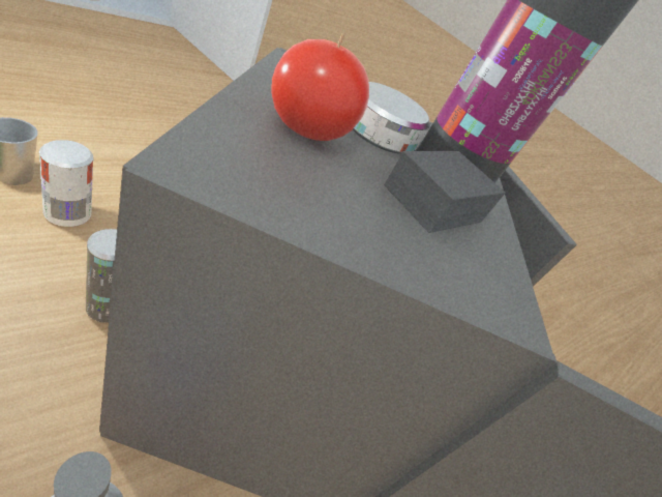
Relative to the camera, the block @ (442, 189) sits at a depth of 31 centimetres.
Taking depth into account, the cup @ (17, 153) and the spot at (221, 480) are 57 centimetres apart.
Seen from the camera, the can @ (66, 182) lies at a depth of 60 centimetres.
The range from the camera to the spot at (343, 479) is 43 centimetres.
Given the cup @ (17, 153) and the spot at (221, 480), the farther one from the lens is the cup @ (17, 153).
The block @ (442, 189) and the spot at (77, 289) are 53 centimetres apart.
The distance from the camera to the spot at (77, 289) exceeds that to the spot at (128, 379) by 20 centimetres.
